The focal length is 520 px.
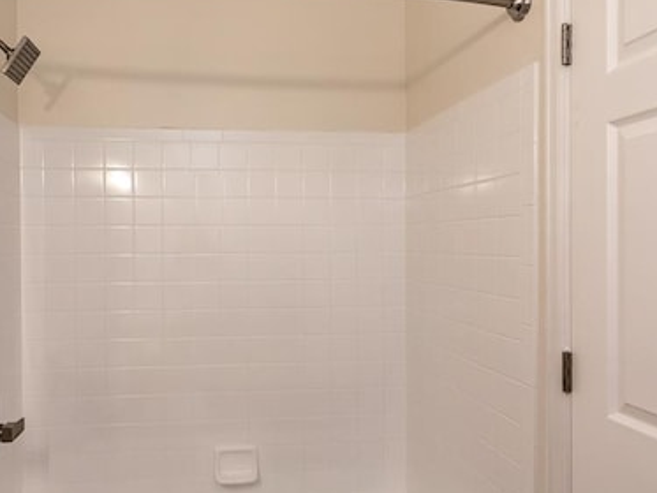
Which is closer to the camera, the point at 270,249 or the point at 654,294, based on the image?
the point at 654,294

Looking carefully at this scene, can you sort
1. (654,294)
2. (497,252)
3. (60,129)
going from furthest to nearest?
(60,129), (497,252), (654,294)

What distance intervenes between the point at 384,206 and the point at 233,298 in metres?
0.70

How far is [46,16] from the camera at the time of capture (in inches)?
71.6

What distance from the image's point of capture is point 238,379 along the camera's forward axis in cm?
190

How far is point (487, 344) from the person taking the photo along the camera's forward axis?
1.50 metres

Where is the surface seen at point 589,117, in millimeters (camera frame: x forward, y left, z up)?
(1192, -524, 258)

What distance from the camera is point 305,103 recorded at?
6.73 feet

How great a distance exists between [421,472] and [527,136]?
1226 millimetres

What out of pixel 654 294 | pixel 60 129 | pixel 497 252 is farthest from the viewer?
pixel 60 129

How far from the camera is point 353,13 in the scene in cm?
212

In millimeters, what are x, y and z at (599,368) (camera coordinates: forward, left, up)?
(1127, -542, -257)

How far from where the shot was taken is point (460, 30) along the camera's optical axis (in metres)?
1.73

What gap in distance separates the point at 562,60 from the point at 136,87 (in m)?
1.37

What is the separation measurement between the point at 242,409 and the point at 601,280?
50.6 inches

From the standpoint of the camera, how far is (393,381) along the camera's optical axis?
207cm

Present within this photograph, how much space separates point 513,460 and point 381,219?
1.02 meters

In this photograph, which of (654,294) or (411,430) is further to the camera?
(411,430)

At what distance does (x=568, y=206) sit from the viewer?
1.23 meters

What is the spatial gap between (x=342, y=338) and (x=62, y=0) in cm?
162

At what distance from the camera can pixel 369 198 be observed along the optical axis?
2.09 metres

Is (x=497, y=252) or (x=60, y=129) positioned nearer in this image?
(x=497, y=252)

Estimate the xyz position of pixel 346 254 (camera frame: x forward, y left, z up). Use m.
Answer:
(2.05, -0.06, -0.04)
